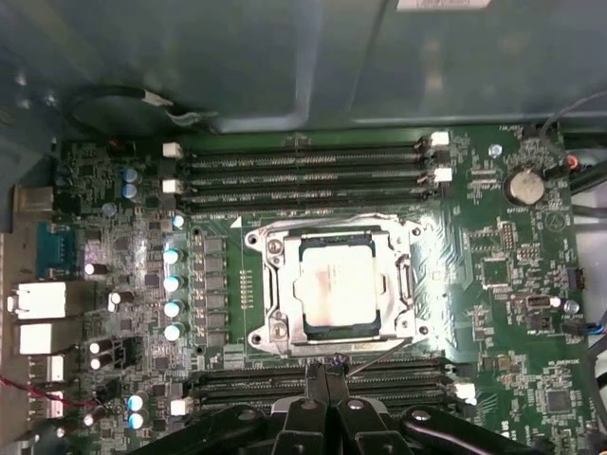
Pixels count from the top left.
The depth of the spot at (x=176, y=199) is 20.3 cm.
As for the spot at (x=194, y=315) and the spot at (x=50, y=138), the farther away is the spot at (x=194, y=315).
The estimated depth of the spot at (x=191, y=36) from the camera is 13.7 cm.
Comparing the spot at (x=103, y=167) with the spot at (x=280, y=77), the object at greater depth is the spot at (x=103, y=167).
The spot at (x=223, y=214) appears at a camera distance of 21.9 cm.
